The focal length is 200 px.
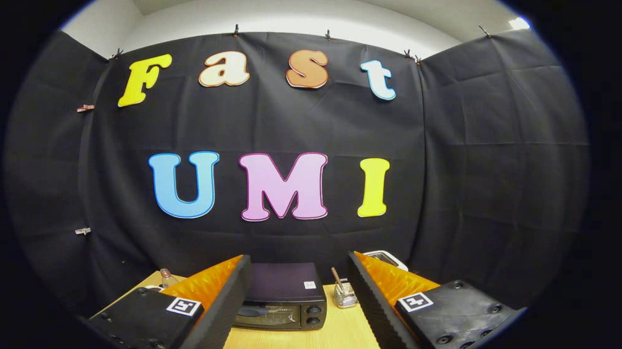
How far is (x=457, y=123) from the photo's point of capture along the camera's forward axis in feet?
2.612

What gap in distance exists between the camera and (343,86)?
855mm

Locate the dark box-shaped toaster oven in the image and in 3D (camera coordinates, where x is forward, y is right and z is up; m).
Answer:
(282,304), at (0.412, -0.068, -0.397)

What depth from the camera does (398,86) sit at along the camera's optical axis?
0.927m

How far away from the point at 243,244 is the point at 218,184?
31.4 cm

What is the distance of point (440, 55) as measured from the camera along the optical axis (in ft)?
2.589

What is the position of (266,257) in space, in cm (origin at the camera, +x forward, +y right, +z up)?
(79.9, -19.2, -42.4)

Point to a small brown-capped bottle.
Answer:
(166, 278)

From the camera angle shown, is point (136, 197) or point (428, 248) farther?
point (428, 248)

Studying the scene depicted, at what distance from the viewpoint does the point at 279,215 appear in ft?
2.643

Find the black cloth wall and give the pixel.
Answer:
[486,190]

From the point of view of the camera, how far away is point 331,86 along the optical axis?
0.842 m

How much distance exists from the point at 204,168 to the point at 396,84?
1.076 m

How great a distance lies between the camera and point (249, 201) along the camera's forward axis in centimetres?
77.7

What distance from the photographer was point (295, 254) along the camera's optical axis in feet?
2.713

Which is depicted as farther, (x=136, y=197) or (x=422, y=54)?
(x=422, y=54)

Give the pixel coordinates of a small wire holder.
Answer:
[344,295]

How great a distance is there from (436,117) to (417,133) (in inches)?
6.56

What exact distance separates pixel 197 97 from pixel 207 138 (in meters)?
0.230

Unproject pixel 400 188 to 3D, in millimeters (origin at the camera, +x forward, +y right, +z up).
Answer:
(934, 449, -81)
